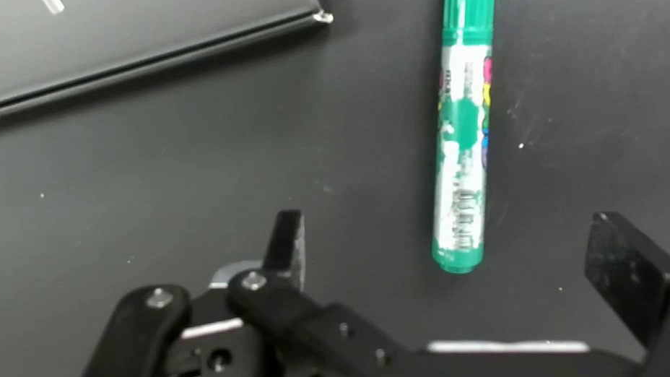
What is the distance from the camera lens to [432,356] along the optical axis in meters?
0.090

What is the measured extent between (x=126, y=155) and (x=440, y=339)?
15.5 cm

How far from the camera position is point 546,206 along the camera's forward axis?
0.689 ft

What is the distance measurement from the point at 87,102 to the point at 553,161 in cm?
18.5

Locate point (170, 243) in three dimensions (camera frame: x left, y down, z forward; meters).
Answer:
(0.070, 0.023, 0.230)

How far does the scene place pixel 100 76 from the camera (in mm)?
175

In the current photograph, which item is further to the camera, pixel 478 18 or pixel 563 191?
pixel 563 191

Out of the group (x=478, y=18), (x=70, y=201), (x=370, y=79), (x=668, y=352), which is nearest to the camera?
(x=668, y=352)

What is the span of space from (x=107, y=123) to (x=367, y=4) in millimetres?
113

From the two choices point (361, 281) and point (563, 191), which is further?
point (361, 281)

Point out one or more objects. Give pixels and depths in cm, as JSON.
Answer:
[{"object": "black box", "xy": [137, 15], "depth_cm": 16.6}, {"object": "marker", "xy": [463, 123], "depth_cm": 18.5}]

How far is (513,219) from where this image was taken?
213mm

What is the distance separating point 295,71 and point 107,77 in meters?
0.066

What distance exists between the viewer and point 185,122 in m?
0.211

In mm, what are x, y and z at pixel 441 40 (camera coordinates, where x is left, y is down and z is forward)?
(-39, -55, 192)

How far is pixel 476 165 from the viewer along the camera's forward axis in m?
0.189

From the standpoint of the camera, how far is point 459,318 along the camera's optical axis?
0.230m

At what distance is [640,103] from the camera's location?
0.635ft
